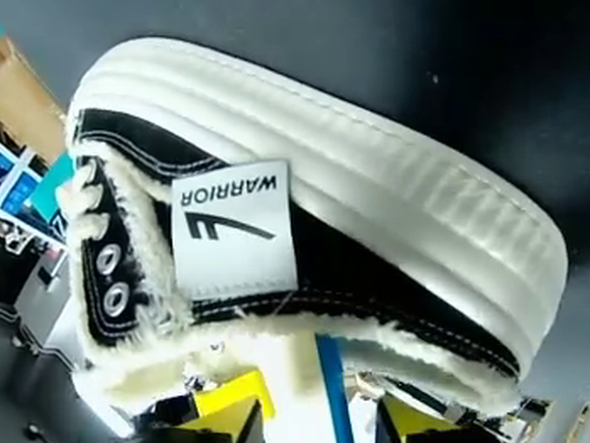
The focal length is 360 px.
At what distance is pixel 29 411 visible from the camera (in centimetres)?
248.2

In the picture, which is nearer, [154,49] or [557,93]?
[557,93]

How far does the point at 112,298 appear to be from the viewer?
102 mm

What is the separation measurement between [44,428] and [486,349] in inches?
159.55

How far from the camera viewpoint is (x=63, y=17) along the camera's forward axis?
159mm

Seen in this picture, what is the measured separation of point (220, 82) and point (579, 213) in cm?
11.3

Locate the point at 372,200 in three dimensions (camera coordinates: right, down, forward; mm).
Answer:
(19, -5, 88)

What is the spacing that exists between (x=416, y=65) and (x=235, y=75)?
0.064 m

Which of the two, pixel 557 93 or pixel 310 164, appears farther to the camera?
pixel 310 164

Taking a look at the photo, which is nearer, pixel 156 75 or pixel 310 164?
pixel 310 164

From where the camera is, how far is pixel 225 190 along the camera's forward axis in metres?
0.096

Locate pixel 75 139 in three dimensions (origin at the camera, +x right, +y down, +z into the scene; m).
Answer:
(-0.106, -0.042, 0.146)

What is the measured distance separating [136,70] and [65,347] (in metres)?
3.985

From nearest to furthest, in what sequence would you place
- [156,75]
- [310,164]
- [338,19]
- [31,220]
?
[338,19], [310,164], [156,75], [31,220]

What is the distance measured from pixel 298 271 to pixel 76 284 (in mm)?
84

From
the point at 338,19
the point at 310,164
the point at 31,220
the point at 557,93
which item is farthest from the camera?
the point at 31,220

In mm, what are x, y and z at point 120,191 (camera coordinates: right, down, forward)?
(-63, -12, 118)

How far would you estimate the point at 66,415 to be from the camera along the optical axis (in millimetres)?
2665

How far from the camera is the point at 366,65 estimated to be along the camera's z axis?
81 mm

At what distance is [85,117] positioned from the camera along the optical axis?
0.142 metres

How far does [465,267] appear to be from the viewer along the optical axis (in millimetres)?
79

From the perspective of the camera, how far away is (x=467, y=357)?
0.075 m
